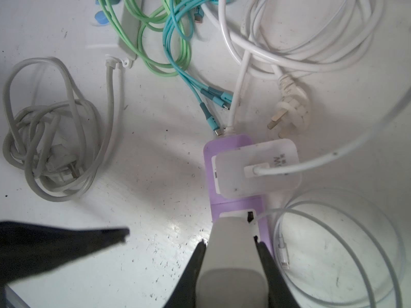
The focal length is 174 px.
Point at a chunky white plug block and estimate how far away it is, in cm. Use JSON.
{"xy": [231, 266], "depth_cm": 6.5}
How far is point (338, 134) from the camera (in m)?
0.170
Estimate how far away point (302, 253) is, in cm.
16.9
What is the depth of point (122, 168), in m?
0.219
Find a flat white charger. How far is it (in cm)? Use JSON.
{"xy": [234, 173], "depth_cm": 10.7}
